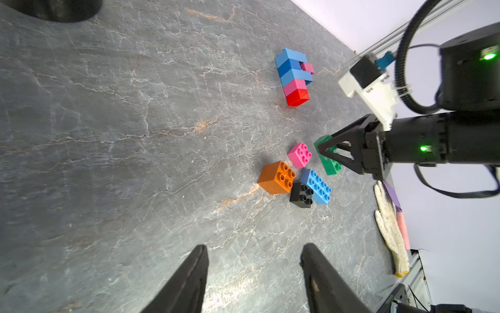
[request] Straight-line distance, the orange square brick at (278, 175) to the pink square at (306, 66) in centimetres?
[reply] approximately 24.4 cm
[request] Ignore everything else; how wide is the orange square brick at (278, 175) in centimetres?
[reply] approximately 4.7 cm
[request] Width across the pink brick at (299, 154), please. I need it in centimetres.
[reply] approximately 3.6 cm
